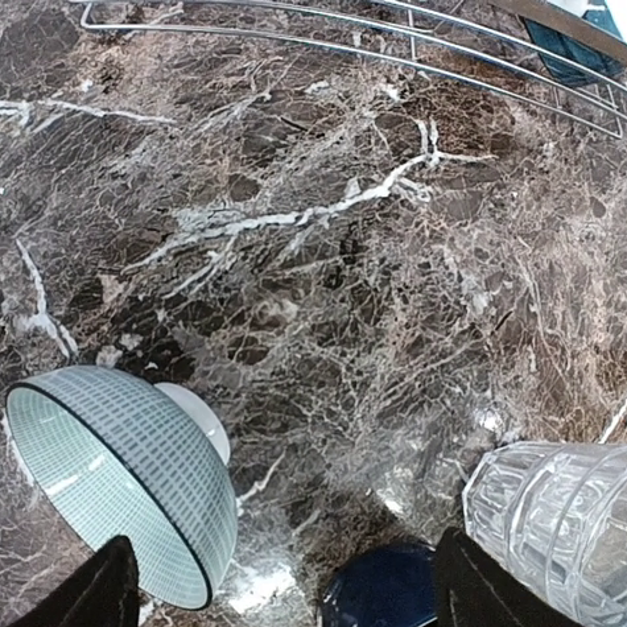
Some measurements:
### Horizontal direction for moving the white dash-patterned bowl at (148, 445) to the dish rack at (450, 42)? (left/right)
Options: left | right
right

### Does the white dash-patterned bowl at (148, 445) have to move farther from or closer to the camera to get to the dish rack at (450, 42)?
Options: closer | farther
farther

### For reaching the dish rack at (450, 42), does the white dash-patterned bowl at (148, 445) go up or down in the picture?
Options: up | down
up

